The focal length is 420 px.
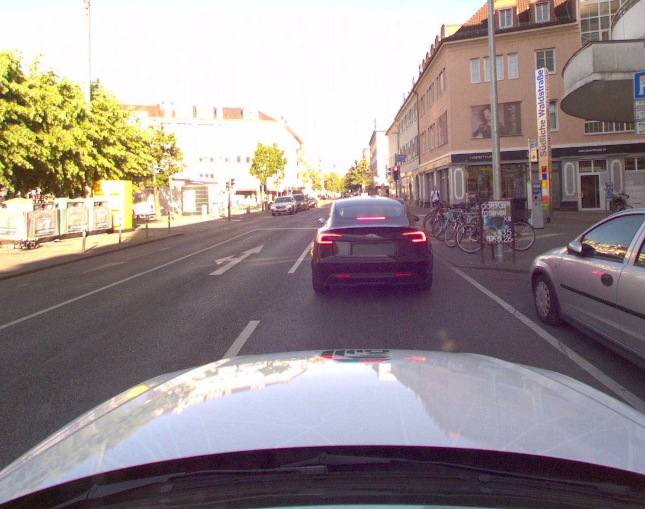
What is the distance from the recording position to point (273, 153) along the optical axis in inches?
1745

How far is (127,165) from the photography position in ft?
68.9

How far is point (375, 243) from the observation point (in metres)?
5.87

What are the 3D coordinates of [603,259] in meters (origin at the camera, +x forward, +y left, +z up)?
(3.51, -2.43, -0.04)

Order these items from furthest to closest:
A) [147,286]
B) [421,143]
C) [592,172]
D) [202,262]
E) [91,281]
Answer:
[421,143]
[592,172]
[202,262]
[91,281]
[147,286]

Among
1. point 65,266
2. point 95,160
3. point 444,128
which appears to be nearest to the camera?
point 65,266

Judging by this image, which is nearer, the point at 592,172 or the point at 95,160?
the point at 95,160

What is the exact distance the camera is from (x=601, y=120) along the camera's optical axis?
13.0m

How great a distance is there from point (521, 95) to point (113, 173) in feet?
76.3

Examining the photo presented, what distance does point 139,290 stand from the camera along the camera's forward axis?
742 cm

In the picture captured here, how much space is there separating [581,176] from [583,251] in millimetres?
23764

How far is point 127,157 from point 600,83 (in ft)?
66.6

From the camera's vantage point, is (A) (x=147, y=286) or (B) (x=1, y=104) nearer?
(A) (x=147, y=286)

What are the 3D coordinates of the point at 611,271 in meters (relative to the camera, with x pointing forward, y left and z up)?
(3.38, -2.40, -0.14)

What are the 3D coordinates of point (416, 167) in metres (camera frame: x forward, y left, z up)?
(40.24, -9.40, 8.52)

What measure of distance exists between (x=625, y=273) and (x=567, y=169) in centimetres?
2421

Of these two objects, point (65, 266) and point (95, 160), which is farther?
point (95, 160)

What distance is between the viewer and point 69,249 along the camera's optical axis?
14.5m

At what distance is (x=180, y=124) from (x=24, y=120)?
66.9m

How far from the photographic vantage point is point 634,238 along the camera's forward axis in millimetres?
3189

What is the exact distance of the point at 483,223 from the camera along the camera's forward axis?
8353 mm

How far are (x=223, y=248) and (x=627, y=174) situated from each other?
2288cm

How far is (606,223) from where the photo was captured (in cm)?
362
